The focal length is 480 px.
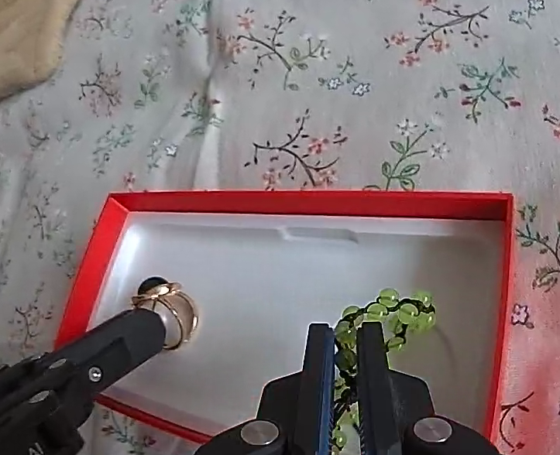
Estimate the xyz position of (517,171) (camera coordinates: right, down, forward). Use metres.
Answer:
(0.103, -0.025, 0.190)

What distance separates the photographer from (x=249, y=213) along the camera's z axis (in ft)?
0.64

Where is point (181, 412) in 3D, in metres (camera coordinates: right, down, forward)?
(-0.040, 0.071, 0.174)

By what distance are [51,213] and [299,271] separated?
0.785 feet

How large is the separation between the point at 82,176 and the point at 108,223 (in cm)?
13.0

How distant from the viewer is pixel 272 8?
29.5 cm

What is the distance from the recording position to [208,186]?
0.877 feet

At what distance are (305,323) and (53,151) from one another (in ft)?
1.08

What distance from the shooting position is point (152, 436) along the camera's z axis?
0.22 metres

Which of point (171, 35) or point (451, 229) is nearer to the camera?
point (451, 229)

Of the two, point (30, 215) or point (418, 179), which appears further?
point (30, 215)

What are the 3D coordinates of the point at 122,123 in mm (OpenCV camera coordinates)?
(-124, -79, 352)

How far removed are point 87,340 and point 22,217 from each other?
0.874ft

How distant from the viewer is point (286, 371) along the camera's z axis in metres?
0.17

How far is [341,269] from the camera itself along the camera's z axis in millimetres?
173

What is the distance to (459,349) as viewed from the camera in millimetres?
137

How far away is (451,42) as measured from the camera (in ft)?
0.77

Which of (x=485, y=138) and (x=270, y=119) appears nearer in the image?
(x=485, y=138)

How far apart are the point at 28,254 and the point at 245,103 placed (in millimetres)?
203

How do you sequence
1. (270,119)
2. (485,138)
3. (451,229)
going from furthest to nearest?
1. (270,119)
2. (485,138)
3. (451,229)

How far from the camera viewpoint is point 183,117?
31.3 cm

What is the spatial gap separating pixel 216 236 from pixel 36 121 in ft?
1.07

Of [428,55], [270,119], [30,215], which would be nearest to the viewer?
[428,55]
